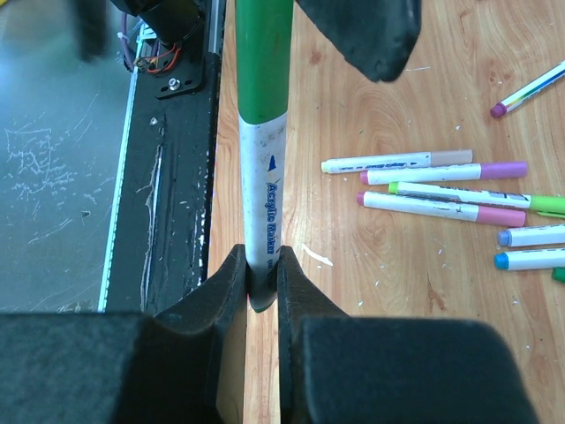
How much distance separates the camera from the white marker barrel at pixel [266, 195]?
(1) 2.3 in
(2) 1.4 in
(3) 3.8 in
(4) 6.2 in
3
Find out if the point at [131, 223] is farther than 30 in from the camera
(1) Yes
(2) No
2
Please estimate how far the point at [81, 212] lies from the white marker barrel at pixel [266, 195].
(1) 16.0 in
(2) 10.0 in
1
